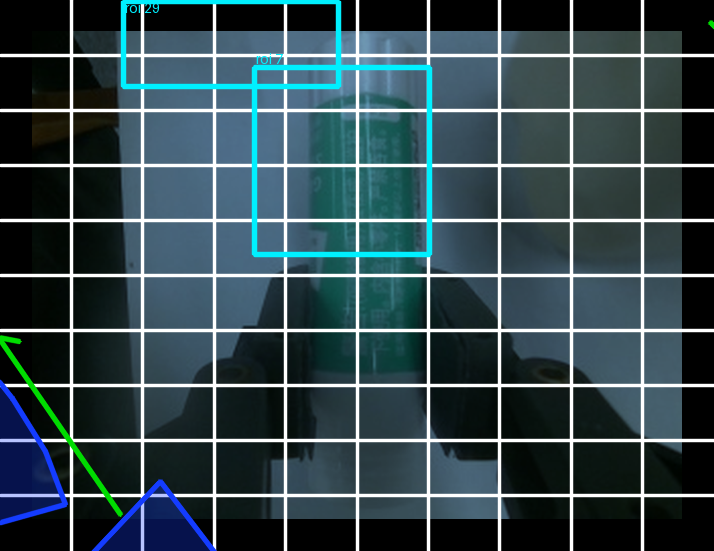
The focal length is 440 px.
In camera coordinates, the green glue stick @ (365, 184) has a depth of 0.078 metres.
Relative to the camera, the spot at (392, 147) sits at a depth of 0.079 metres.
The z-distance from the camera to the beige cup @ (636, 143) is 0.091 metres.
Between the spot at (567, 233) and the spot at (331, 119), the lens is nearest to the spot at (331, 119).
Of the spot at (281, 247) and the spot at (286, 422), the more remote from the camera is the spot at (281, 247).
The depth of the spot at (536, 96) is 0.129 metres.
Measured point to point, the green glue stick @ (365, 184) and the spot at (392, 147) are 0.008 metres apart.
